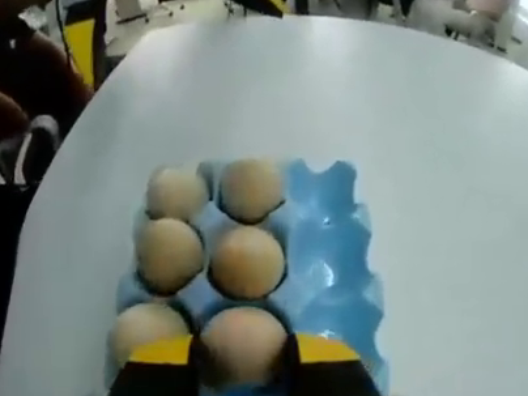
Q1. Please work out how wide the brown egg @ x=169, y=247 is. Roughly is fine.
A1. 0.04 m

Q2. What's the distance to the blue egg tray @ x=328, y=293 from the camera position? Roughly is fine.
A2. 0.14 m

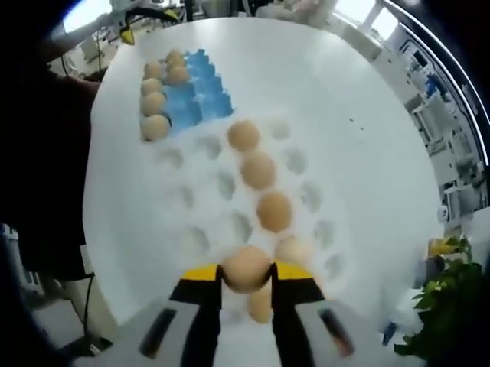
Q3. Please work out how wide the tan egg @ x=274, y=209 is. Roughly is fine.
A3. 0.04 m

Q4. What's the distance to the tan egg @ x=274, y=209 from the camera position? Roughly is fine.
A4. 0.17 m

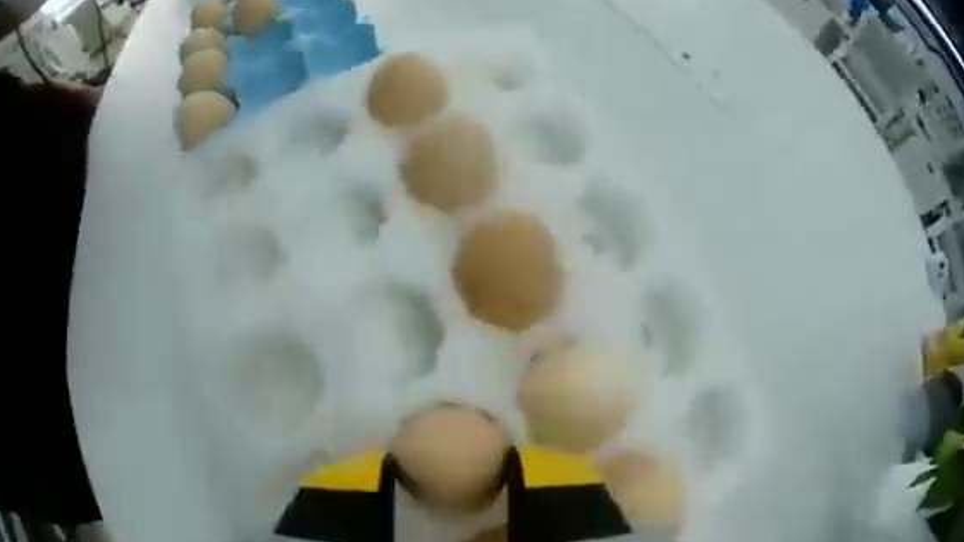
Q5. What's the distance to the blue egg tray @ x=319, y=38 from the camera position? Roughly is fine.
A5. 0.19 m

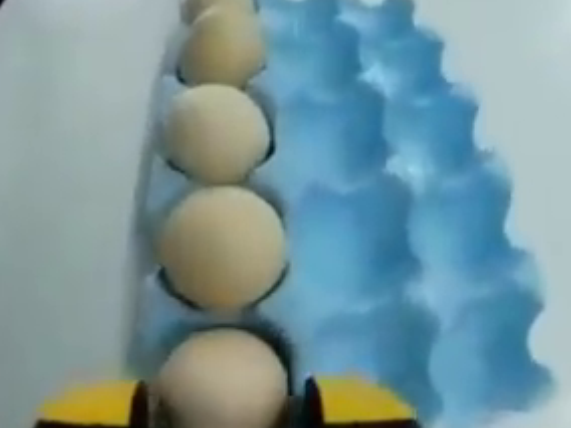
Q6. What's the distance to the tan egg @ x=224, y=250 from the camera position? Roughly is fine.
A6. 0.12 m

